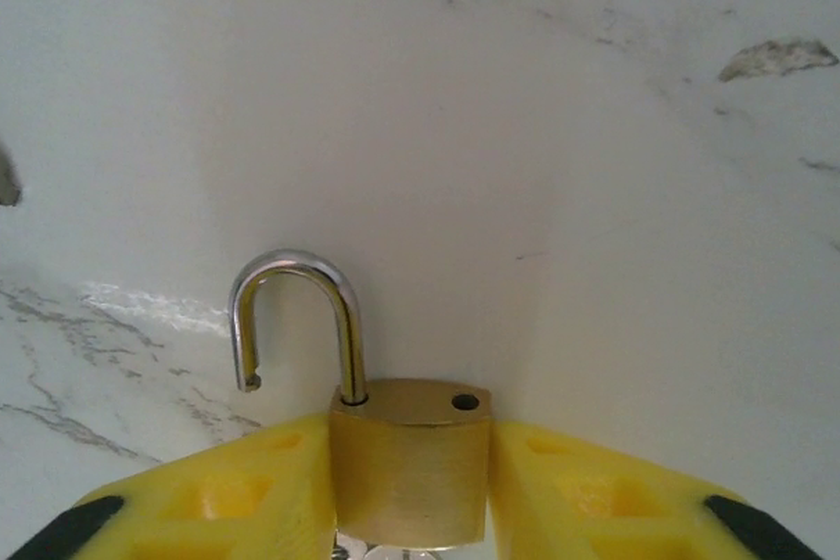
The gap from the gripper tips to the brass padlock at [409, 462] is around 0.011 m.
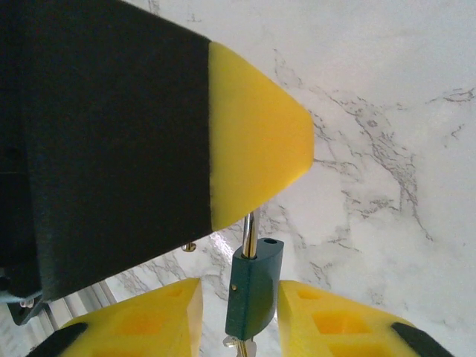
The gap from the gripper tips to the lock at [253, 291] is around 0.007 m.
